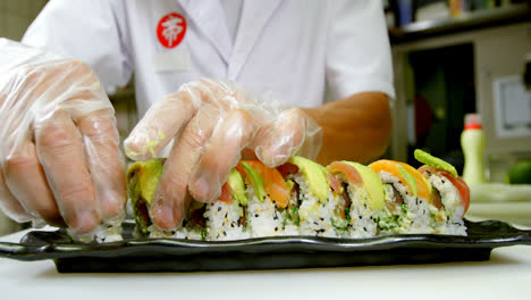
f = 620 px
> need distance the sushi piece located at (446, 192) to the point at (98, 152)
22.4 cm.
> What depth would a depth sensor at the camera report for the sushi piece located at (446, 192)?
38.9 cm.
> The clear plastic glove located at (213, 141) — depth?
37.3 cm.
